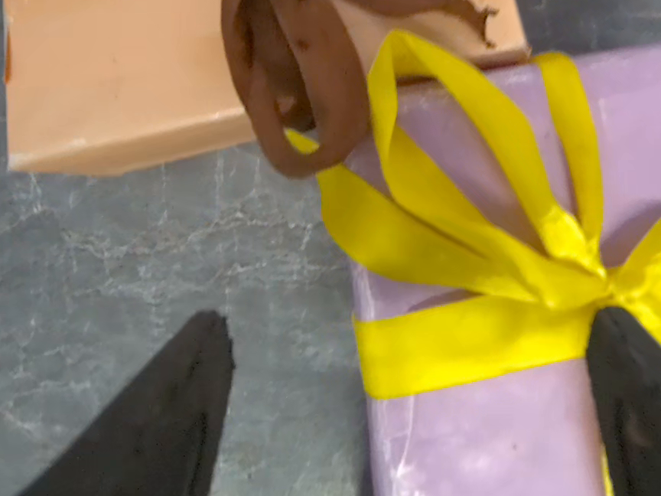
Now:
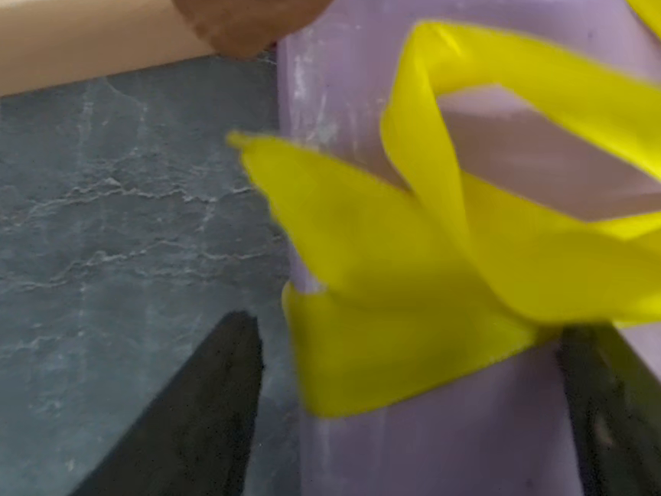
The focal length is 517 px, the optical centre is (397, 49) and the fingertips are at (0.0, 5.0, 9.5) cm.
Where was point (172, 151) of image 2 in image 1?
[279, 192]
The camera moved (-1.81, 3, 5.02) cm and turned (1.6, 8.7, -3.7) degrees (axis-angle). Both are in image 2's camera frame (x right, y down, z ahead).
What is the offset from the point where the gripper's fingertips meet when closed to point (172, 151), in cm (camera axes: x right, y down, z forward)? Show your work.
Same point in image 1: (279, 192)
Lens distortion: small, but non-square pixels can throw off triangulation
Estimated depth: about 16.0 cm
Right of the camera: about -7.0 cm
Down from the camera: about 3.0 cm
From the fingertips = (right, down, depth) - fingertips = (-7.0, 3.0, 16.0) - (0.0, 5.0, 9.5) = (-7.0, -2.0, 6.5) cm
Between the fingers? no
